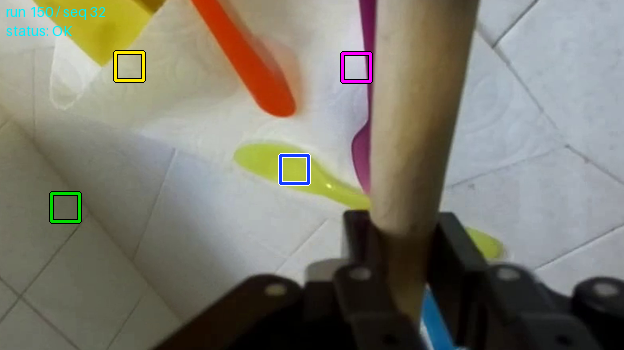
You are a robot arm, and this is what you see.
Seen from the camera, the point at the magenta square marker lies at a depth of 0.28 m.
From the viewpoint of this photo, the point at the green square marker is 0.49 m away.
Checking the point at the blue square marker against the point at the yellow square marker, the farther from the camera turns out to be the point at the blue square marker.
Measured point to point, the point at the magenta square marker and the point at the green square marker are 0.32 m apart.
